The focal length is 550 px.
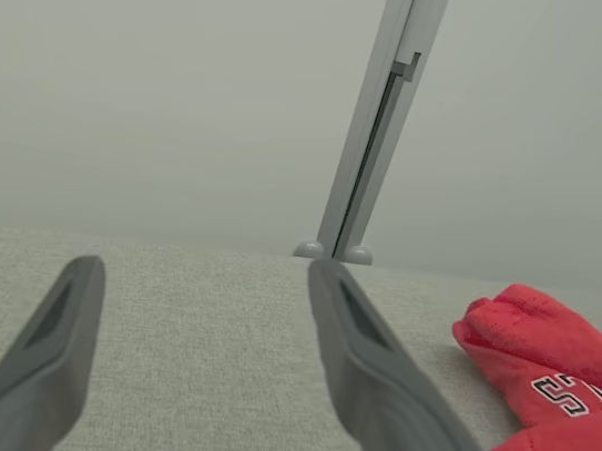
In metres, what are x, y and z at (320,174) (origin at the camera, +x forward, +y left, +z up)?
(0.697, -0.024, 0.063)

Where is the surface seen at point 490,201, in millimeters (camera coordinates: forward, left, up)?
(763, -250, 31)

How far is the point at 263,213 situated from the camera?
702 millimetres

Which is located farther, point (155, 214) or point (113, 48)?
point (155, 214)

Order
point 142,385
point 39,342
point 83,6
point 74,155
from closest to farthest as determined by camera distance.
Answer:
point 39,342 < point 142,385 < point 83,6 < point 74,155

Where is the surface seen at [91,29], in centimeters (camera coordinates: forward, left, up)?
(56.1, 22.4, 21.2)

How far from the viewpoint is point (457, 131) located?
0.708 meters

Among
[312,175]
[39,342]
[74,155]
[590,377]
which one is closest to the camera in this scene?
[39,342]

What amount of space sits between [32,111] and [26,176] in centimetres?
8.1

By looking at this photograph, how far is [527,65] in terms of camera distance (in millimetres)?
687

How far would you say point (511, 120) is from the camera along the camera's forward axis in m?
0.715

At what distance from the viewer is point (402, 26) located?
0.643 meters

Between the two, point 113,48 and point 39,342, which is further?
point 113,48

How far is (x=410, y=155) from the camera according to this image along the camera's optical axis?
0.711 m

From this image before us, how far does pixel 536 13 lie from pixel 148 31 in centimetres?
43.9

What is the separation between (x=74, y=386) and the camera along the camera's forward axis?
0.265 feet

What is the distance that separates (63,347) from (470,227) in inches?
29.44

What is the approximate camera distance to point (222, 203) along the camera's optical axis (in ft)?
2.243

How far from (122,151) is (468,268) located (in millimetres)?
503

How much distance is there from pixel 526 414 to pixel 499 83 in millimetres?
507

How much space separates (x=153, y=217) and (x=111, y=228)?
0.055m

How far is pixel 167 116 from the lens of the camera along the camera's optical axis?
62.1 cm

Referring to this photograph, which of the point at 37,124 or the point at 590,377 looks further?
the point at 37,124
